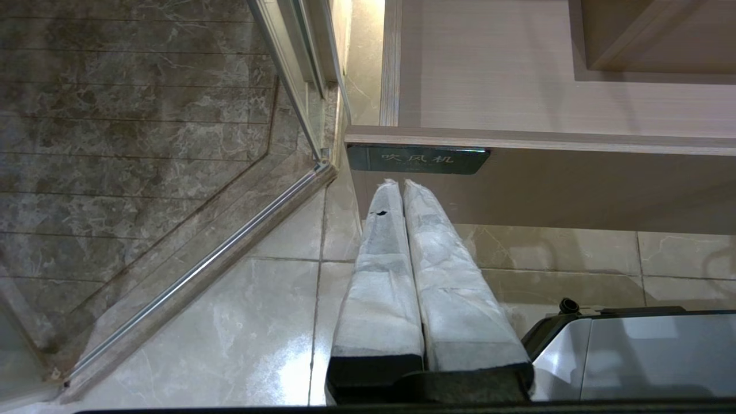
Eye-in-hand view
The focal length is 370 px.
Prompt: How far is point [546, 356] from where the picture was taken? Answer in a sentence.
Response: The camera is separated from point [546, 356] by 0.418 m.

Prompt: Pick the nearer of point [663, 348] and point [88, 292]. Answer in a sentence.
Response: Between point [663, 348] and point [88, 292], the one that comes first in depth is point [663, 348].

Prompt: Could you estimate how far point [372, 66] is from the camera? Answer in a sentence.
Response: The camera depth at point [372, 66] is 0.782 m.

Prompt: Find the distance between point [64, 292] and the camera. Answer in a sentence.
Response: The distance from the camera to point [64, 292] is 0.669 m.

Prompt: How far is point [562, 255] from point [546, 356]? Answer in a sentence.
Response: Point [562, 255] and point [546, 356] sit about 0.317 m from each other.

